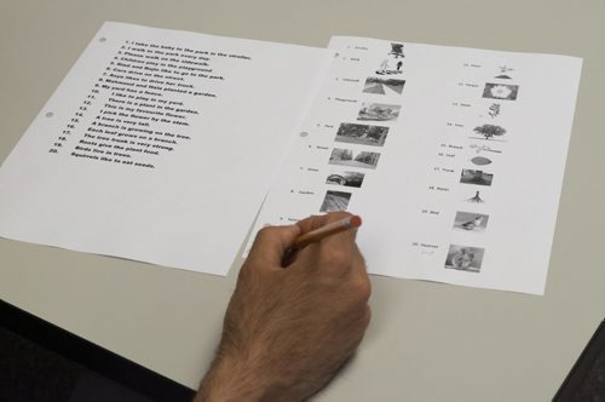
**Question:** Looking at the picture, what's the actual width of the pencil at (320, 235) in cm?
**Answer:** The pencil at (320, 235): about 0.8 centimeters.

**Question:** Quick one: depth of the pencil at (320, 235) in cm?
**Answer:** Maybe 92.5 centimeters.

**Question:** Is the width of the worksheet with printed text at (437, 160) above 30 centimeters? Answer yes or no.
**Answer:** no

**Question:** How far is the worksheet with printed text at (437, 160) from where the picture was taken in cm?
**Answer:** It's 102.0 centimeters away.

